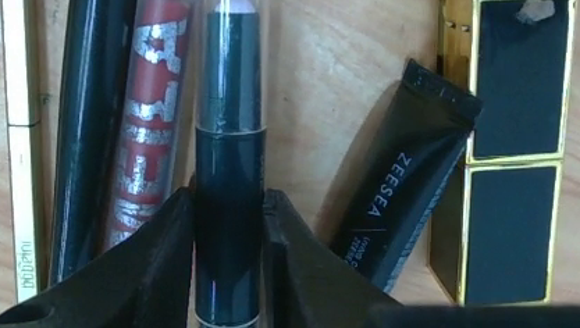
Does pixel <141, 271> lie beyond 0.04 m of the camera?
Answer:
yes
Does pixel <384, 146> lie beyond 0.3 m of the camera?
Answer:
no
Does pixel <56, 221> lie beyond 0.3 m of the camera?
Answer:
no
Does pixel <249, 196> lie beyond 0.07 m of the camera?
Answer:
yes
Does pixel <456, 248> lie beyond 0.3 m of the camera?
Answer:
no
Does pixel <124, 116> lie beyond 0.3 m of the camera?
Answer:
no
